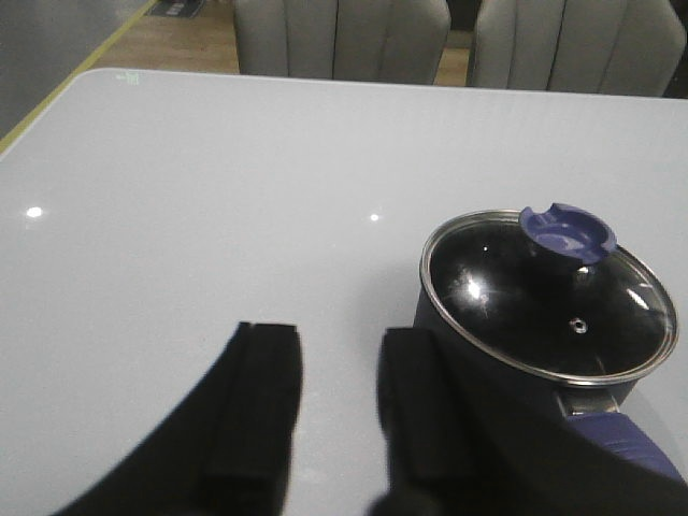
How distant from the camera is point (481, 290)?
362 millimetres

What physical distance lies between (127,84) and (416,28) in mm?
669

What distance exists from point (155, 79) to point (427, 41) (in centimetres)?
63.1

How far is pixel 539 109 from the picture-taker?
2.693 ft

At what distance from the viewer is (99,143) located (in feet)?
2.112

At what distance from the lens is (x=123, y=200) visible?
1.833 feet

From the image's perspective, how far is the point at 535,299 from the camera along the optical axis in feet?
1.139

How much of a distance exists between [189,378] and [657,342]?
1.052 ft

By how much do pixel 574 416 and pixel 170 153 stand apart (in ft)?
1.708

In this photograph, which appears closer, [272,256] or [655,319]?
[655,319]

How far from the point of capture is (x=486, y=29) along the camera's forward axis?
113.7 cm

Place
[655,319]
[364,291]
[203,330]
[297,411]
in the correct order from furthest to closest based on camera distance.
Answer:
[364,291] > [203,330] > [655,319] > [297,411]

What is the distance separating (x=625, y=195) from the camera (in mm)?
639

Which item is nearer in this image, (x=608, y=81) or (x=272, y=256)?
(x=272, y=256)

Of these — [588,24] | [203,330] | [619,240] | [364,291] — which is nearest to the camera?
[203,330]

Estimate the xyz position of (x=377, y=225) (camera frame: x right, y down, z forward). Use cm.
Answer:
(3.5, -0.9, 55.7)

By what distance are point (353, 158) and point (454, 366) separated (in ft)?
1.895

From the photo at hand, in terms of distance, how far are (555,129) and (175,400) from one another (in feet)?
2.095

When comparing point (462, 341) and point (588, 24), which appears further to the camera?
point (588, 24)

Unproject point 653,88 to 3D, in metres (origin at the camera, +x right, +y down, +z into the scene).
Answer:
(0.696, -0.329, 1.202)

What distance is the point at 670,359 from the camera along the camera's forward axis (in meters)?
0.440

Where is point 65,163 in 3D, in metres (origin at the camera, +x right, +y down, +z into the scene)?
(-0.319, -0.080, 0.605)

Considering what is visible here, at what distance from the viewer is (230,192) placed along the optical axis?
0.584 meters
